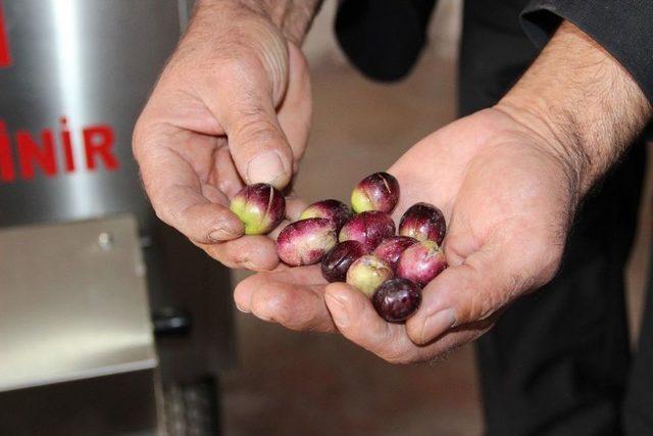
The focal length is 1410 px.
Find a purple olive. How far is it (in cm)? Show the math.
Position in the image: (306, 241)
Edge pixels: (277, 252), (335, 229)
Size in the image = sqrt((335 - 277)**2 + (252 - 229)**2) = 62 px
Real size ~ 2.4 cm
Depth = focal length * real size / size in the image = 1410 * 2.4 / 62 = 54.6 cm
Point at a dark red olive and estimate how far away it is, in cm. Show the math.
Position in the image: (368, 229)
Edge pixels: (340, 234), (394, 225)
Size in the image = sqrt((394 - 340)**2 + (234 - 225)**2) = 55 px
Real size ~ 2.2 cm
Depth = focal length * real size / size in the image = 1410 * 2.2 / 55 = 56.4 cm
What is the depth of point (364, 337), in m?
0.499
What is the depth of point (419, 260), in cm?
52.7
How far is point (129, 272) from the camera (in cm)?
62.4
